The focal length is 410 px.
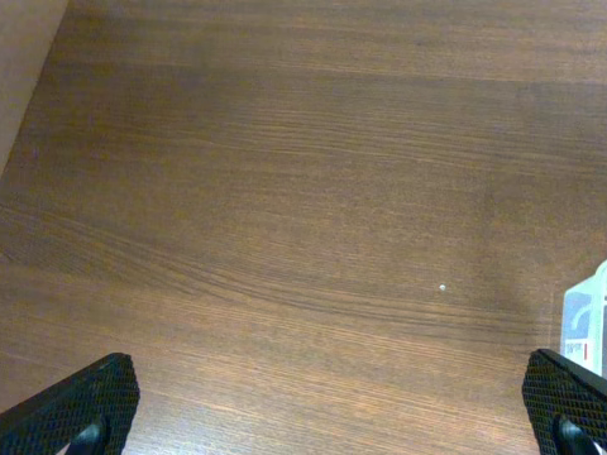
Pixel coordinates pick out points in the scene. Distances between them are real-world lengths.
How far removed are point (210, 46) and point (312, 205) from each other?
0.26 metres

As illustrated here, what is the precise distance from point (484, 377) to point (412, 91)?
0.30 m

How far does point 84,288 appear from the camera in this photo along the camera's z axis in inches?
19.09

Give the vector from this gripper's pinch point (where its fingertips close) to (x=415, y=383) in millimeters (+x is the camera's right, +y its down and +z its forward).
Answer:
(96, 108, 271)

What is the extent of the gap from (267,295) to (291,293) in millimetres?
26

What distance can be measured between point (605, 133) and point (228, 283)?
409 millimetres

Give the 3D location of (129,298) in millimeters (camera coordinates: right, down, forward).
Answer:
(-190, 79, 466)

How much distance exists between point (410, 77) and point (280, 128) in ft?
0.52

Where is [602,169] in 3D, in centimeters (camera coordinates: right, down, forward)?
(28.8, -5.6, 37.2)

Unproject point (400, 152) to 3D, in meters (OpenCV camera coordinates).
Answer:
(0.103, -0.080, 0.430)

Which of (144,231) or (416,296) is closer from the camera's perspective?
(416,296)

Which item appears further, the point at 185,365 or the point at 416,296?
the point at 185,365

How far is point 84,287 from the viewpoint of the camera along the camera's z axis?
19.11 inches

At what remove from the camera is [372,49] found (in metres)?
0.47

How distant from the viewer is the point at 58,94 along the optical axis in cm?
58.1

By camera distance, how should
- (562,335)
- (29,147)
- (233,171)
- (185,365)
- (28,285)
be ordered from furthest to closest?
(29,147) → (28,285) → (233,171) → (185,365) → (562,335)

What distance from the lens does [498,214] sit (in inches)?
15.21

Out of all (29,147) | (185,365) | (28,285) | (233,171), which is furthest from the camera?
(29,147)

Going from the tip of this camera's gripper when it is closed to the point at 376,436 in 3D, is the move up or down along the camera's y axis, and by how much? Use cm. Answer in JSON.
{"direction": "down", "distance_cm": 15.4}

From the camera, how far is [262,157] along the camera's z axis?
0.47 m

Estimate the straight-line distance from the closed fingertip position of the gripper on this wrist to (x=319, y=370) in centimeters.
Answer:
31.4

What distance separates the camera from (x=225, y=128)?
49.5 cm

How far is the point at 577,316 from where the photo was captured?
0.33 m

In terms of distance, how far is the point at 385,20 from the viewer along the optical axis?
0.48 metres

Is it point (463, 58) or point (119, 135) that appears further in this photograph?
point (119, 135)

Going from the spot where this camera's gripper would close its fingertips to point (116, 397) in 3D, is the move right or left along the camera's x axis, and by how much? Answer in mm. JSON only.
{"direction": "left", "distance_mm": 46}

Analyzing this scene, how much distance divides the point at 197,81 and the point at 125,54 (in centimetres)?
12.6
